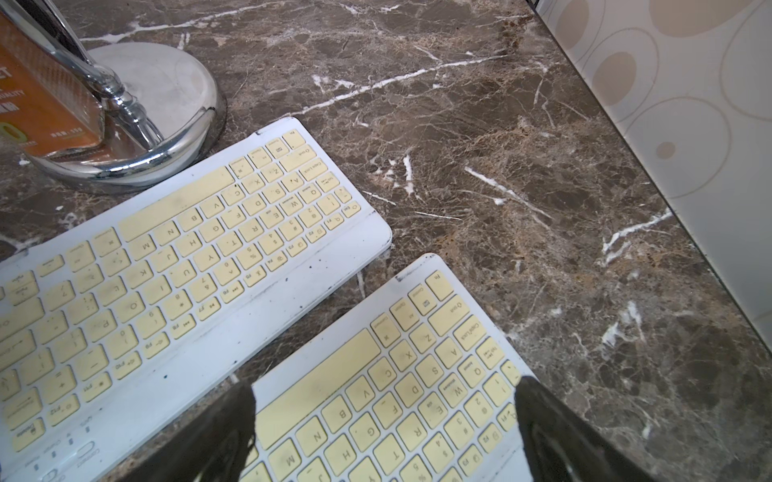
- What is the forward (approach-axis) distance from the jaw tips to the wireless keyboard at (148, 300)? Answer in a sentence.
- For the fingertips to be even with the wireless keyboard at (148, 300), the arm must advance 7.7 cm.
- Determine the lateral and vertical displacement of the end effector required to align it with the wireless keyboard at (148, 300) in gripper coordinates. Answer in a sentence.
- To line the gripper up with the wireless keyboard at (148, 300) in its own frame, it should move 15.5 cm to the left and 2.4 cm down.
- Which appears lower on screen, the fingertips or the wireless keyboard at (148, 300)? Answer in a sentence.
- In the image, the fingertips appear lower than the wireless keyboard at (148, 300).
